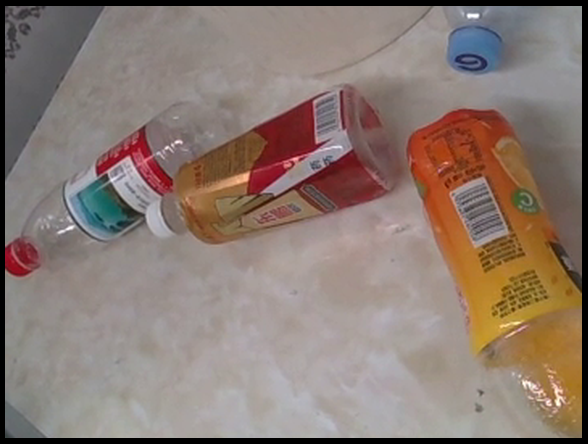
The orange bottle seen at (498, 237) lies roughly 9.0 inches from the fingertips.
